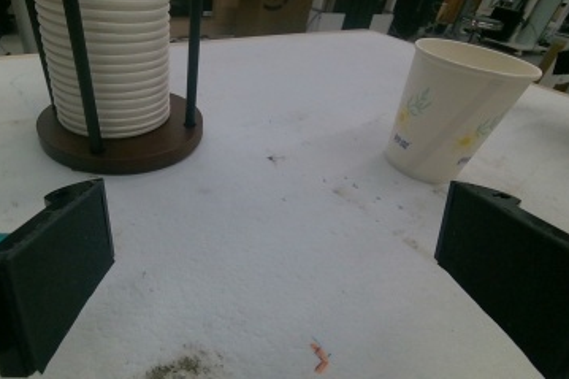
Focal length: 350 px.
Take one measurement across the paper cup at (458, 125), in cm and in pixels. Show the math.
True size ≈ 9.5 cm
Edges: (443, 182), (481, 47)
Size in pixels = √((481 − 443)² + (182 − 47)²) = 140 px
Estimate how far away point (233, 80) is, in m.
0.348
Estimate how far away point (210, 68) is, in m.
0.366
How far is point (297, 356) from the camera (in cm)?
12.9
